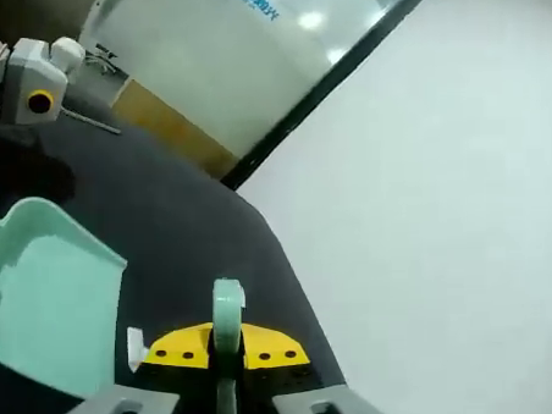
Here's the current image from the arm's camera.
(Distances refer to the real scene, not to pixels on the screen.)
| pixel (413, 167) to pixel (421, 122) straight line | 14.8 cm |
| depth to pixel (231, 176) | 101.1 cm |
| closer to camera (pixel (137, 186) vs pixel (268, 115)) | Pixel (137, 186) |
